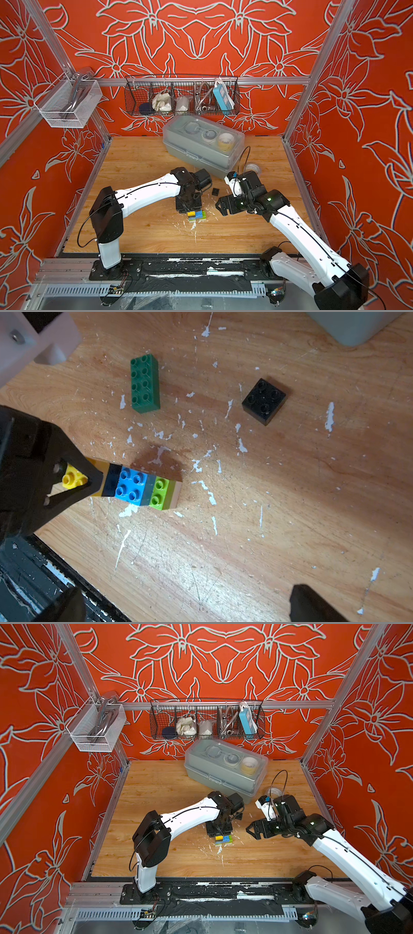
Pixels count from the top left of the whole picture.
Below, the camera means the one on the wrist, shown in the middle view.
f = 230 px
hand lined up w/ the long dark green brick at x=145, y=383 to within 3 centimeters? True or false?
false

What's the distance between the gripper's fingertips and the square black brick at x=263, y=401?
I estimate 19.5 centimeters.

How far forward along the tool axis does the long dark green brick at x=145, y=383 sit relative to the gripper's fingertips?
About 23.7 centimeters along the axis.

